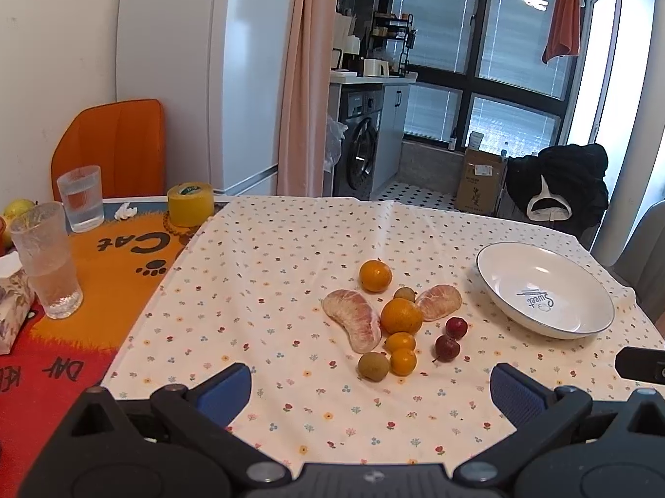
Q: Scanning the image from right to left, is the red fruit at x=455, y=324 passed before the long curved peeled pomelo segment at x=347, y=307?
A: yes
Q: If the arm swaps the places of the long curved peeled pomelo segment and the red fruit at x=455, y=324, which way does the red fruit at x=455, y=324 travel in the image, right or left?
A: left
